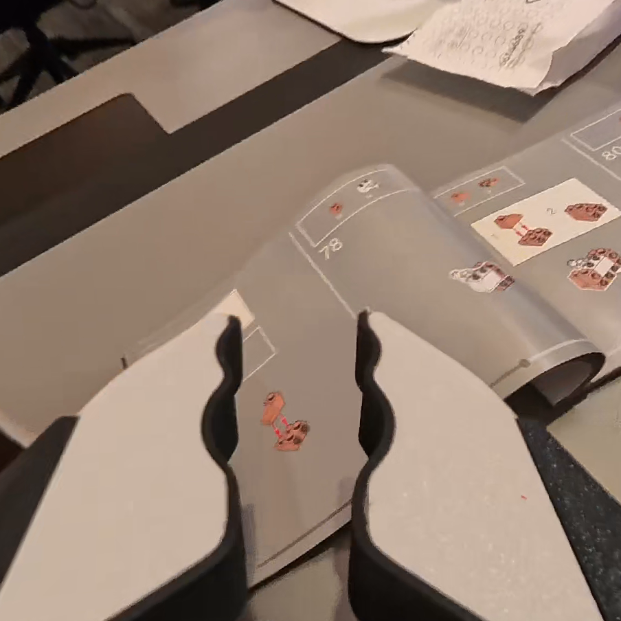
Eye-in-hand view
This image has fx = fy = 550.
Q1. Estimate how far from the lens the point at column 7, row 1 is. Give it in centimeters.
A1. 147.8 centimeters.

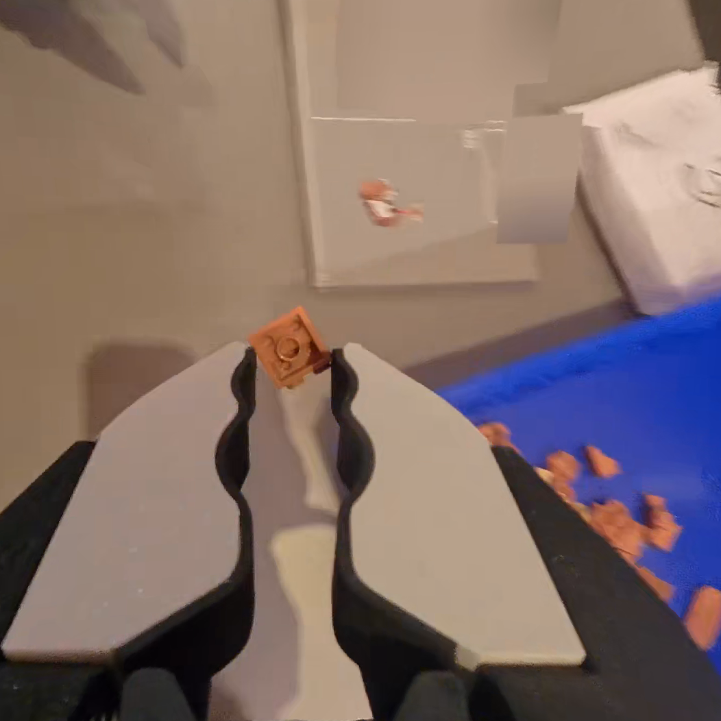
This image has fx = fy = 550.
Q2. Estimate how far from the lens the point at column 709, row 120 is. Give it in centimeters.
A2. 34.9 centimeters.

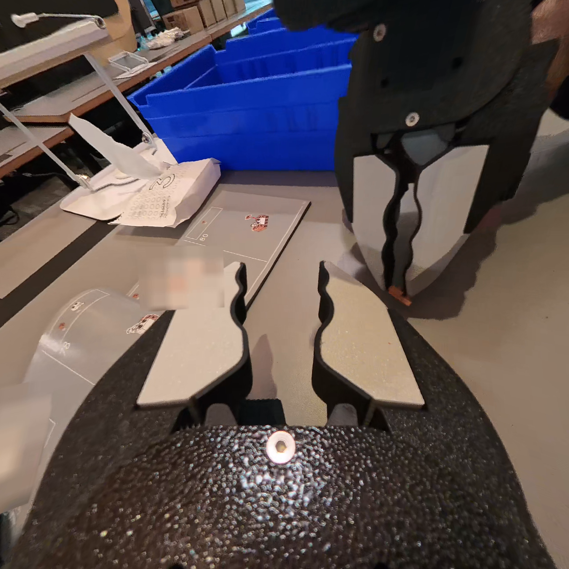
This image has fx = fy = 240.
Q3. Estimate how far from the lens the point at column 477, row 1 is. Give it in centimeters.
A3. 9.1 centimeters.

